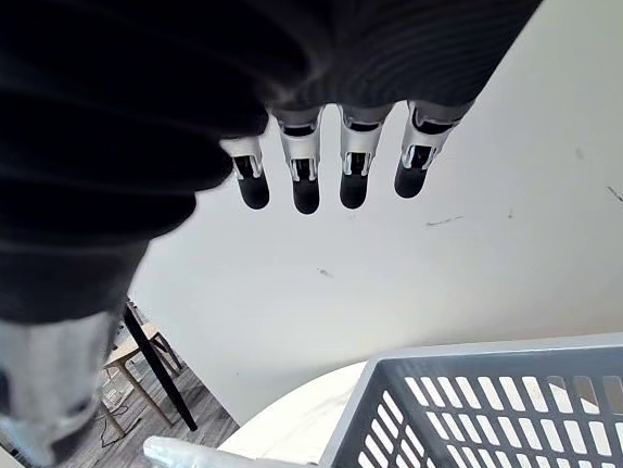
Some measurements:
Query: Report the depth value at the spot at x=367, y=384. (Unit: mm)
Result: 265 mm
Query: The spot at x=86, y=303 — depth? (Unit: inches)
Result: 2.9 in
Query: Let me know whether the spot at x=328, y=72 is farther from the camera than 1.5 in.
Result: Yes
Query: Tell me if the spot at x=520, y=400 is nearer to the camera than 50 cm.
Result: Yes
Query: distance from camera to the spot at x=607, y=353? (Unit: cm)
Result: 18.1 cm
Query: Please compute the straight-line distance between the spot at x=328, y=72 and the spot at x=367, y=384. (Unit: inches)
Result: 10.1 in
